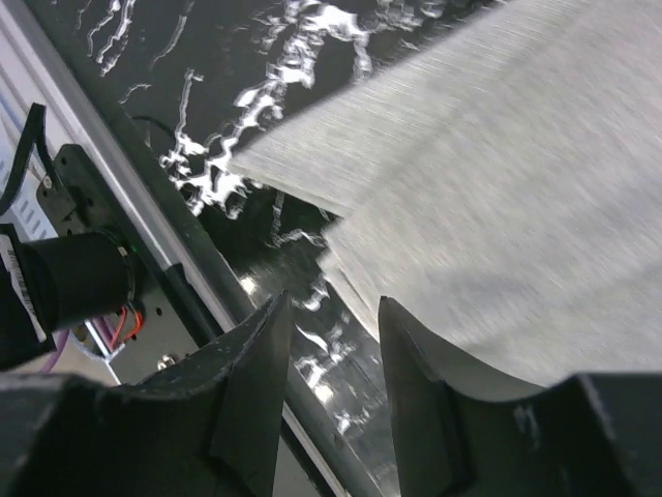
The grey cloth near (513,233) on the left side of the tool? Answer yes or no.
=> no
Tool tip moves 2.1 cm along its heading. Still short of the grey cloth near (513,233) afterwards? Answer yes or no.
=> yes
